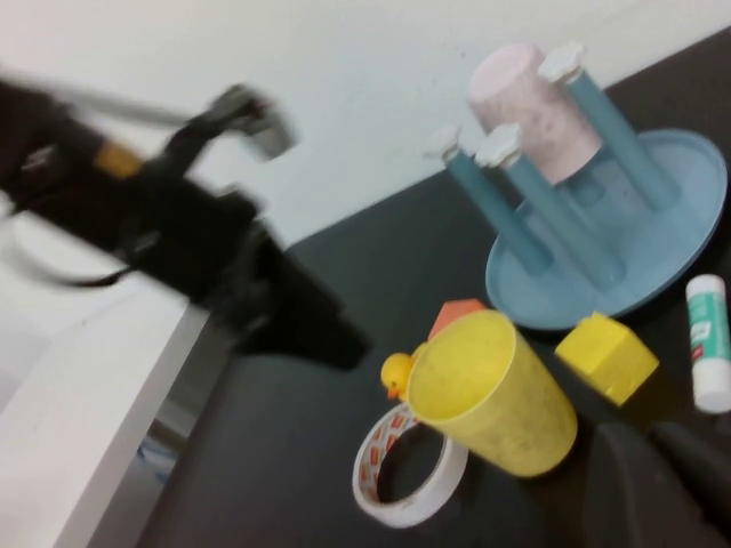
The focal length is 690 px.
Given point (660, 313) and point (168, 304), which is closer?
point (660, 313)

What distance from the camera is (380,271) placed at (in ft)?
2.072

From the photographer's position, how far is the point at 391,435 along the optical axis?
0.473 meters

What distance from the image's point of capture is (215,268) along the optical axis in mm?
312

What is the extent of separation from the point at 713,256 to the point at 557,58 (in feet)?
0.468

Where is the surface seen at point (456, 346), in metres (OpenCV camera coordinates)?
(0.056, 0.036, 0.388)

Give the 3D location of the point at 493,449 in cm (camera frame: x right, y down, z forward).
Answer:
(7.1, 8.6, 35.7)

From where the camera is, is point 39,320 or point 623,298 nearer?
point 623,298

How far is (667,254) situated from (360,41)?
0.319m

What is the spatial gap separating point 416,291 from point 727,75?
27.2 centimetres

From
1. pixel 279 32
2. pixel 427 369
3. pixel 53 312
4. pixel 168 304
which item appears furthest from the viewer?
pixel 53 312

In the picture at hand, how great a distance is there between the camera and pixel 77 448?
0.820 m

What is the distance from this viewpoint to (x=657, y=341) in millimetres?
385

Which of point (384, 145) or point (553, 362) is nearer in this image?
point (553, 362)

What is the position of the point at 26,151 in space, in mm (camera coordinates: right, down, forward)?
(-129, -52, 273)

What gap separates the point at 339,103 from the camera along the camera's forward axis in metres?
0.645

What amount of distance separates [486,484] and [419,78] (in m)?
0.359

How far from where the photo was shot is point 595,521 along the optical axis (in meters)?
0.109

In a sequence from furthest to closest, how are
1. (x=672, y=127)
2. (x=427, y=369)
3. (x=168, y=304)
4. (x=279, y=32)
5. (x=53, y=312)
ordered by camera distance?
(x=53, y=312), (x=168, y=304), (x=279, y=32), (x=672, y=127), (x=427, y=369)

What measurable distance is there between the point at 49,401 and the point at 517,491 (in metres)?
0.802

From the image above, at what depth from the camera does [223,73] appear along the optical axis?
656 millimetres

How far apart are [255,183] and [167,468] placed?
1.022 ft

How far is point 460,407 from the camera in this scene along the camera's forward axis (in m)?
0.385
